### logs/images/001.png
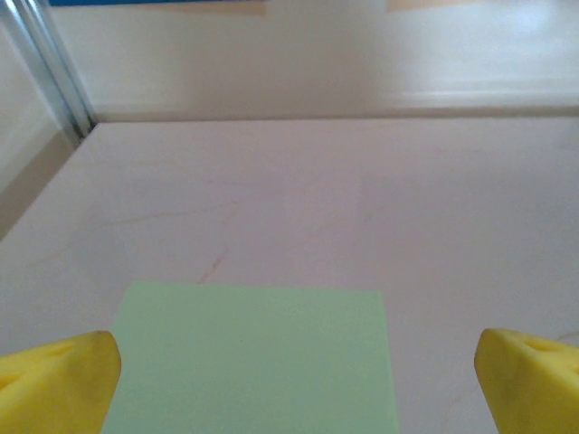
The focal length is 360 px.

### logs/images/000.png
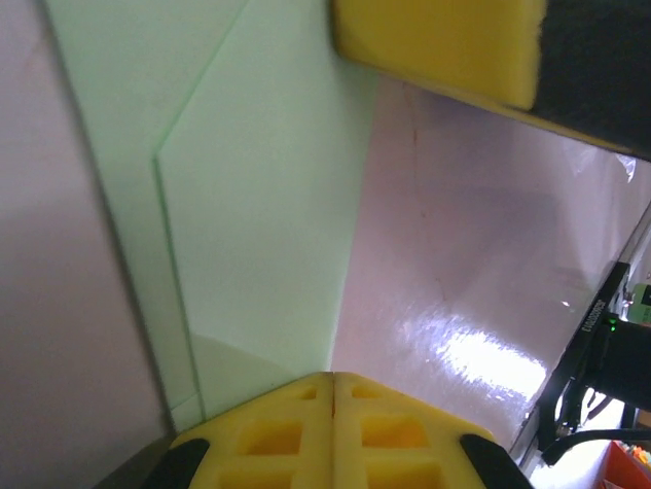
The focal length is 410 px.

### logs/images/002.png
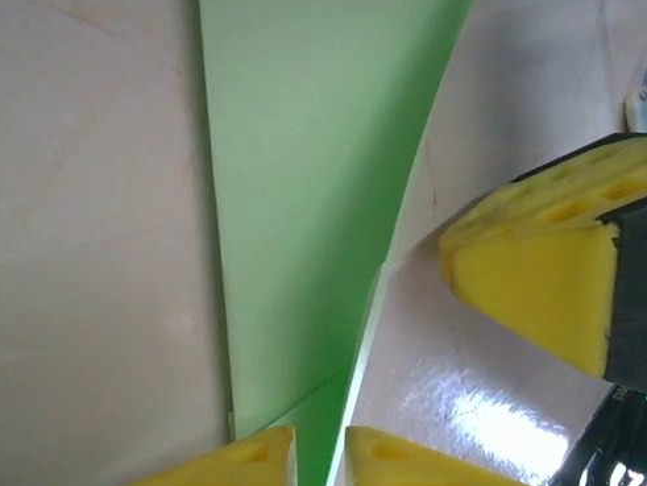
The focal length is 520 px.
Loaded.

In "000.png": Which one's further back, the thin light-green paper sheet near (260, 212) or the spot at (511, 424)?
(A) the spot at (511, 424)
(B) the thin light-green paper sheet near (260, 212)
A
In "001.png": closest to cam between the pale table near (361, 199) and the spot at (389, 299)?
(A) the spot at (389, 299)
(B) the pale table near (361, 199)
A
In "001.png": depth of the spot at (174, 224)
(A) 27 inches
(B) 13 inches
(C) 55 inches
B
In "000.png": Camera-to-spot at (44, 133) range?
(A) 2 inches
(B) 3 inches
A
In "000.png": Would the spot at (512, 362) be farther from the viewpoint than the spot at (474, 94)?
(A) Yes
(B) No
A
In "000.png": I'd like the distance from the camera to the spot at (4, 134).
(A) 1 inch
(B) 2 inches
B
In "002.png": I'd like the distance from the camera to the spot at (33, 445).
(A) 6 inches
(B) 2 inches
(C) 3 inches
C
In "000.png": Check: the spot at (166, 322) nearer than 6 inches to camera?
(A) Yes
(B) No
A
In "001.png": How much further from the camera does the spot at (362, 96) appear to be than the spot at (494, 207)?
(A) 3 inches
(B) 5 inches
B
